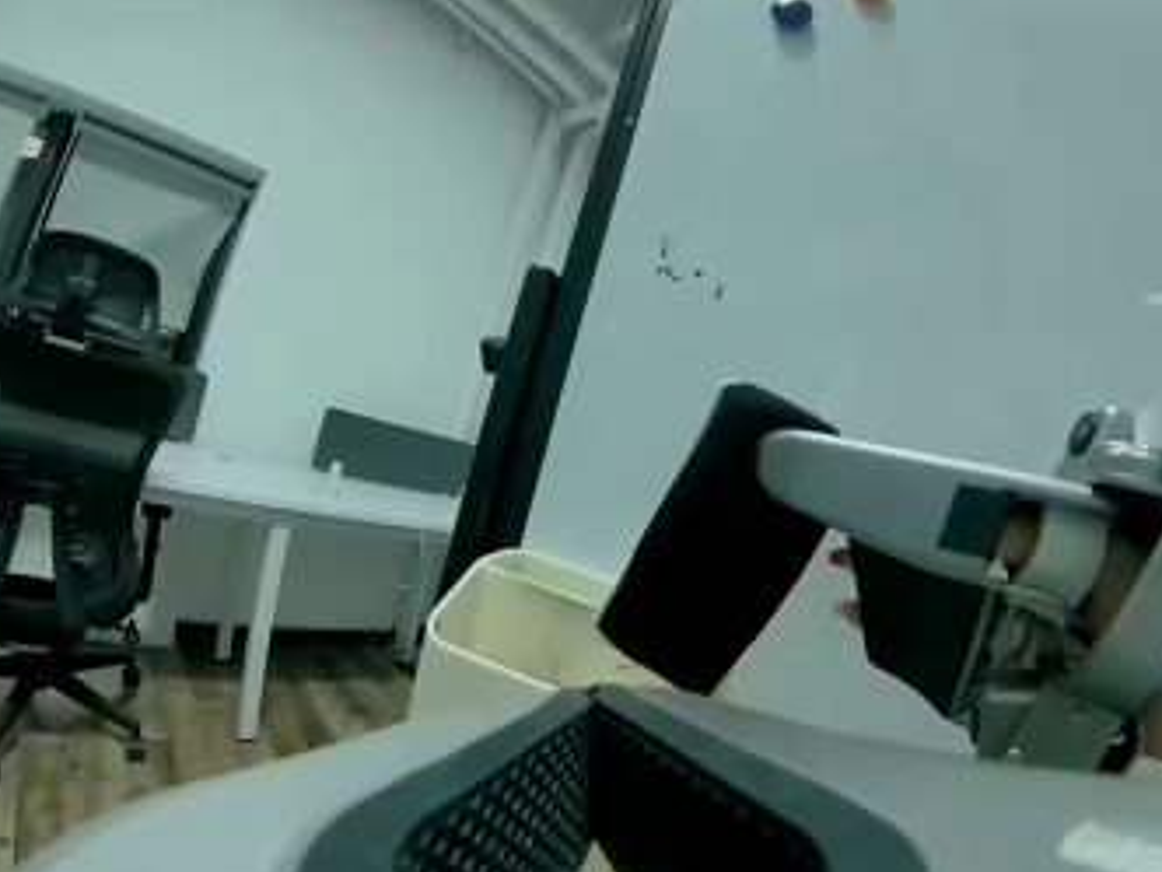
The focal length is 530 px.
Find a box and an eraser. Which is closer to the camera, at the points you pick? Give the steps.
Box: at (505, 614), depth ~ 25.6 cm
Eraser: at (715, 548), depth ~ 18.2 cm
Comparison: 18.2 < 25.6
Closer: eraser
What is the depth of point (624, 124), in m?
0.321
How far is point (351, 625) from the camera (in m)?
2.190
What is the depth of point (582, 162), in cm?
256.3
